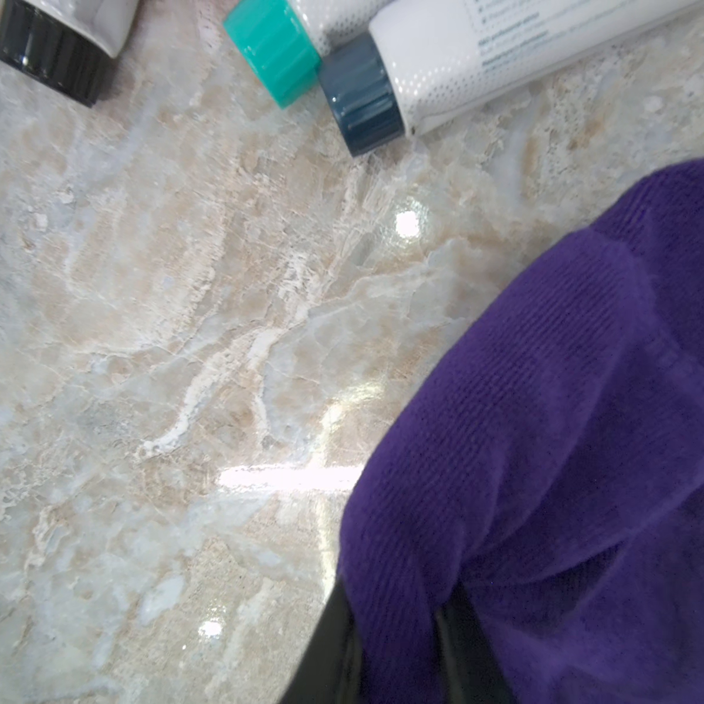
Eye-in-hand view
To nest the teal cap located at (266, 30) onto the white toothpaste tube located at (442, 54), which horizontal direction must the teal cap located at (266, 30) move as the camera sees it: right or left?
right

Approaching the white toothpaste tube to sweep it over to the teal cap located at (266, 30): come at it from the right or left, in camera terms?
right

